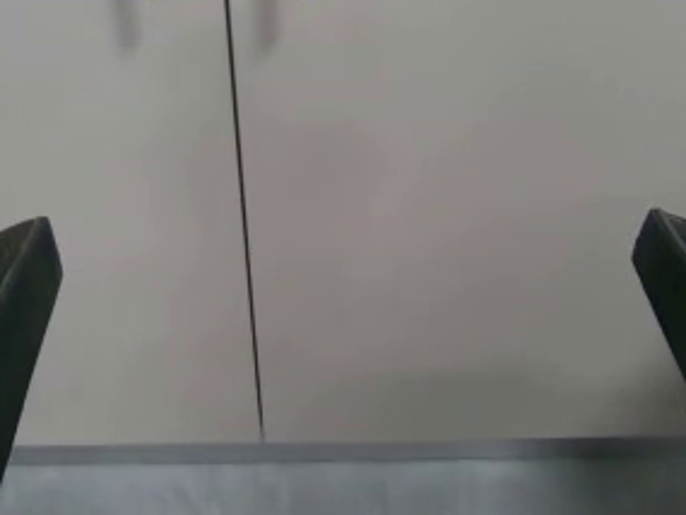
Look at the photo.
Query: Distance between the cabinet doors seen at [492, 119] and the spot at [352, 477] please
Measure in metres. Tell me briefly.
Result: Estimated: 0.456 metres.
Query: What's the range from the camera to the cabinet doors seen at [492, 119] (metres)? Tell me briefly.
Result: Maybe 0.497 metres.
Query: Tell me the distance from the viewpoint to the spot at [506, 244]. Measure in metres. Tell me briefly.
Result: Approximately 0.569 metres.
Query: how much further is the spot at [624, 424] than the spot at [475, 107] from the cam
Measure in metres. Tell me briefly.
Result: About 0.245 metres.
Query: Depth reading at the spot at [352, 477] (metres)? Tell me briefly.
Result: Around 0.814 metres.
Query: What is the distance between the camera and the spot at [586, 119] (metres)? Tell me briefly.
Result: It's roughly 0.501 metres from the lens.
